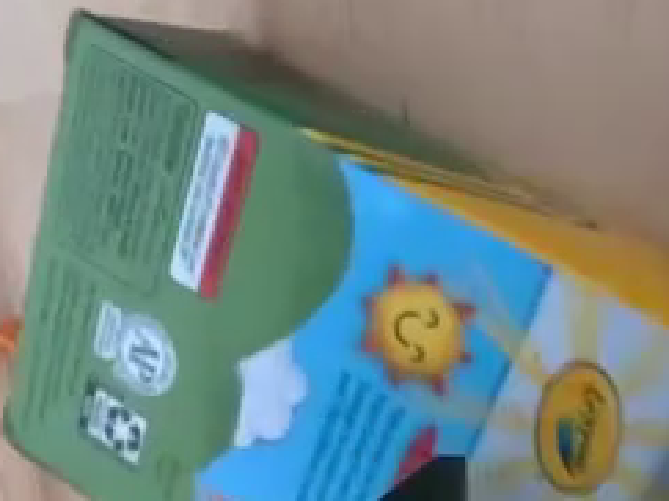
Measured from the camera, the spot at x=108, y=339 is 137 mm away.
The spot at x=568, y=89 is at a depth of 120 mm.
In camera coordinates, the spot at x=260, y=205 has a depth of 119 mm.
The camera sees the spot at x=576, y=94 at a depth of 119 mm.
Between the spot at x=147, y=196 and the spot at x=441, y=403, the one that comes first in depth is the spot at x=441, y=403.
